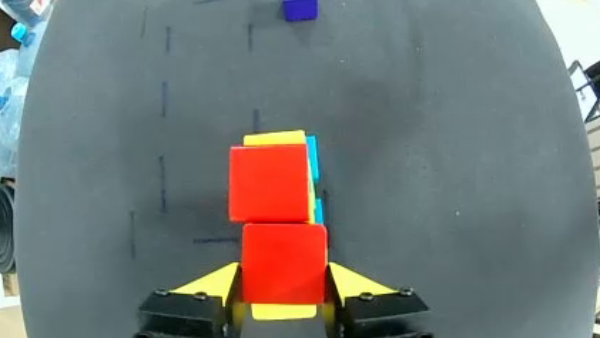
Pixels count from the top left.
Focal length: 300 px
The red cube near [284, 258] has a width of 3.0 centimeters.
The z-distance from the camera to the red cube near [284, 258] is 10.1 centimeters.
